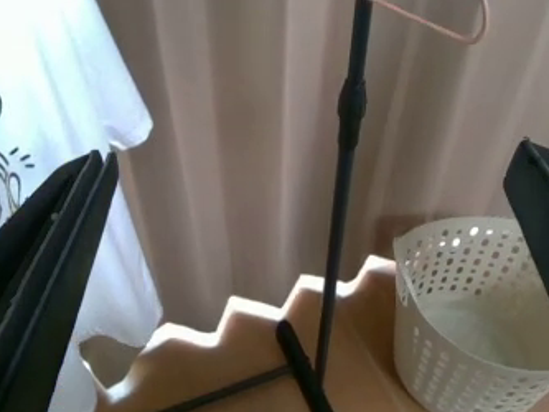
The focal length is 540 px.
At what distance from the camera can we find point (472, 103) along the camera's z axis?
1166 millimetres

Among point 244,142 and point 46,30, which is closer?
point 46,30

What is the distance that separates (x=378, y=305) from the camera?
145.0 cm

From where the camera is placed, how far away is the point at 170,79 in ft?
2.610

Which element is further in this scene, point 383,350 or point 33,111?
point 383,350

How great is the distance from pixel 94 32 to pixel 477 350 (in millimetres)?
1124

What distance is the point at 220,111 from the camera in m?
0.944

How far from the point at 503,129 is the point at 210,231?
734 mm

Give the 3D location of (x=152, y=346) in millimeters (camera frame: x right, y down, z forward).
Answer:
(-301, 347, 1347)

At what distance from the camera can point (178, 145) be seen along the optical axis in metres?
0.880

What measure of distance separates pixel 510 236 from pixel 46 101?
3.342 ft

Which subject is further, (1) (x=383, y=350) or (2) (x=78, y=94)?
(1) (x=383, y=350)

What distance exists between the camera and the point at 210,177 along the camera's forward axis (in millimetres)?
1014

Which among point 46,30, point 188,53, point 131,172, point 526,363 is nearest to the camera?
point 46,30

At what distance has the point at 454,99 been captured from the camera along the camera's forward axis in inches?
43.51

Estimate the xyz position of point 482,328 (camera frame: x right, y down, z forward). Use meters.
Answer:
(0.514, 0.302, 1.347)

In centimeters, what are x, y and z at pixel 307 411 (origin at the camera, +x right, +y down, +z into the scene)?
(7.5, 46.0, 123.1)

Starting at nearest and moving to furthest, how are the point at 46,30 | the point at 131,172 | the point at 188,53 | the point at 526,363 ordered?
the point at 46,30, the point at 188,53, the point at 131,172, the point at 526,363

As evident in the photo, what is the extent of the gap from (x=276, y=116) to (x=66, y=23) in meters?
0.424

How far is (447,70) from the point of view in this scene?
1060 millimetres

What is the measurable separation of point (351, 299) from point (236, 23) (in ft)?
2.852

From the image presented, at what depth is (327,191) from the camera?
48.40 inches

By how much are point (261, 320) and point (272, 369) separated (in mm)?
152
